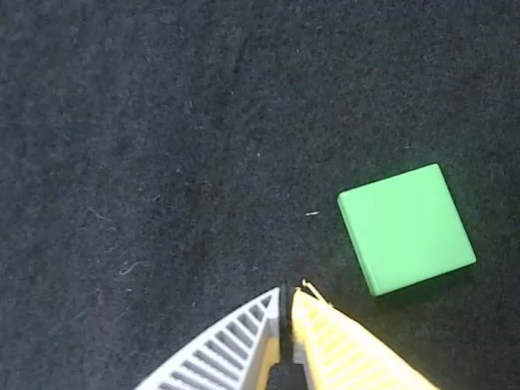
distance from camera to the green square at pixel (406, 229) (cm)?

14.5

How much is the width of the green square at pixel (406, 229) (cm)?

3.5

